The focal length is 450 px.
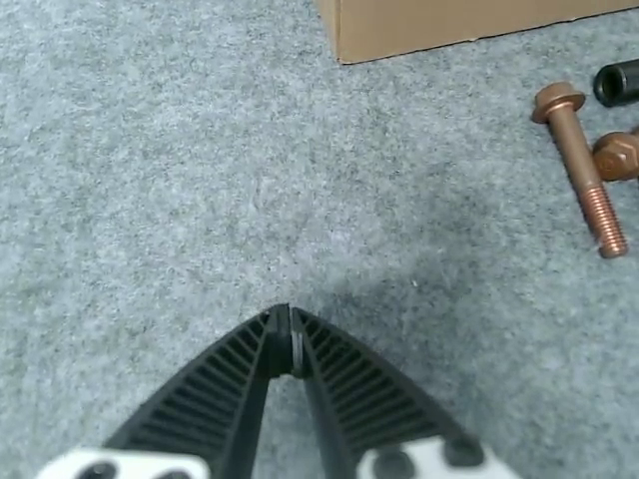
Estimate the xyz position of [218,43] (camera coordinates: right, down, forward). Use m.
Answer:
(-0.050, -0.098, 0.227)

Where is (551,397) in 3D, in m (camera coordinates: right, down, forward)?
(0.081, 0.055, 0.156)

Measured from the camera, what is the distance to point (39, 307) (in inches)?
6.84

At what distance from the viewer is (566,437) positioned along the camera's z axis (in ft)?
0.495

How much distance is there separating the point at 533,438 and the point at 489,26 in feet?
0.591

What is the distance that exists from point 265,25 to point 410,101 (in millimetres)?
86

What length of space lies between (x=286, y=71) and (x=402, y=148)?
70 millimetres

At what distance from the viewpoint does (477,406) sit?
0.510 ft

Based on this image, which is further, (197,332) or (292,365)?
(197,332)

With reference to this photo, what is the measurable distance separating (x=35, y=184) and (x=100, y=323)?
7.3cm

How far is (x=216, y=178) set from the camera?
19.5 cm

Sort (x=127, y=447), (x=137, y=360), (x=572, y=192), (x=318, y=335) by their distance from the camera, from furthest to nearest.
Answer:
1. (x=572, y=192)
2. (x=137, y=360)
3. (x=318, y=335)
4. (x=127, y=447)

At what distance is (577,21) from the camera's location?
0.226 metres

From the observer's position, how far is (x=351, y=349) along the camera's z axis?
0.109 metres

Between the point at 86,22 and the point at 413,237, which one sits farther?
the point at 86,22

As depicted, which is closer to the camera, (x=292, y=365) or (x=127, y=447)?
(x=127, y=447)

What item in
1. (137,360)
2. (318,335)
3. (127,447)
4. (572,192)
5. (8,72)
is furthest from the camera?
(8,72)

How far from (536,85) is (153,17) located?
19.4cm

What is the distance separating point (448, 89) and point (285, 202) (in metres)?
0.095

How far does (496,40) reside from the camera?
8.75 inches

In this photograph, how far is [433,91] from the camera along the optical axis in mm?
211

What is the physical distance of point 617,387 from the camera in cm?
15.7

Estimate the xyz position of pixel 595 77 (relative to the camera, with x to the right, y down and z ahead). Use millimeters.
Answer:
(126, -73, 204)
